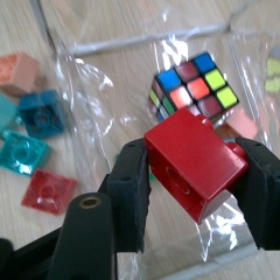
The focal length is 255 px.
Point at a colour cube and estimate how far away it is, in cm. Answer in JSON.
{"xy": [193, 87], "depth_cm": 21.3}
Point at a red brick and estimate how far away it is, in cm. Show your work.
Position in the image: (193, 159)
Edge pixels: (165, 187), (213, 131)
Size in the image = √((213 − 165)² + (187 − 131)²) = 74 px
True size ≈ 2.7 cm
Distance from the camera = focal length × true size / size in the image = 255 × 2.7 / 74 = 9.3 cm
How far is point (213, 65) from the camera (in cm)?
22.1
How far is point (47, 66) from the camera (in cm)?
25.3
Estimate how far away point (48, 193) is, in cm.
21.0
